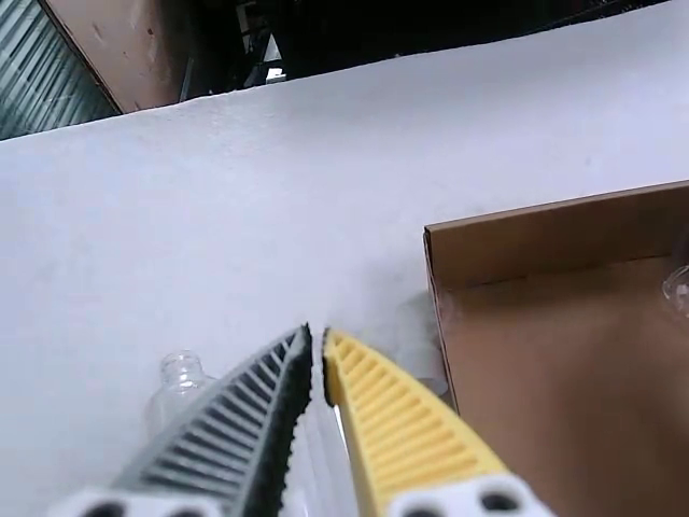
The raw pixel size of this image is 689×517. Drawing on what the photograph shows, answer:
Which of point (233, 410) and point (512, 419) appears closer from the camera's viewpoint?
point (233, 410)

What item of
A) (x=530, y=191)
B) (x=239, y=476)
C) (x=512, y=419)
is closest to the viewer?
(x=239, y=476)

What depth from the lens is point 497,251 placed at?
244mm

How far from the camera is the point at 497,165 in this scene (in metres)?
0.342

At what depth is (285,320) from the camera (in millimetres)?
287

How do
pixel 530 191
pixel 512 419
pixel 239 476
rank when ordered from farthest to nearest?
pixel 530 191 → pixel 512 419 → pixel 239 476

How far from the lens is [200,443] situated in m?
0.091

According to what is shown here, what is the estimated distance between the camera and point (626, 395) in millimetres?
227

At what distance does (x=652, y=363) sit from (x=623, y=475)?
0.056 m

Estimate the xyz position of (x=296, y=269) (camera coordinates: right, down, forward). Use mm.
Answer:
(-25, 9, 313)

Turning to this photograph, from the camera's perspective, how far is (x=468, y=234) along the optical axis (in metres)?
0.231

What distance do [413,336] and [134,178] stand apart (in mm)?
259

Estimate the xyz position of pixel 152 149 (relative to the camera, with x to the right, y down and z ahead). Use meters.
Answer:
(-0.152, -0.088, 0.407)

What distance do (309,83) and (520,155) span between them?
19.3 centimetres

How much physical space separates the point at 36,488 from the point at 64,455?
1.9 centimetres

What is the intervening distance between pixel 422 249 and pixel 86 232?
246mm

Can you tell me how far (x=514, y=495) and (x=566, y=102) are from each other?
1.186ft

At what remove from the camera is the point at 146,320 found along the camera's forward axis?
30.6 cm

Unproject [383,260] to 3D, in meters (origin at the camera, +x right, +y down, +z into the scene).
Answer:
(0.030, 0.003, 0.308)

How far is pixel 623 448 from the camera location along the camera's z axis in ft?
0.707

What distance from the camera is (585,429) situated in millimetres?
222

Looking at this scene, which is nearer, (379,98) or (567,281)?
(567,281)
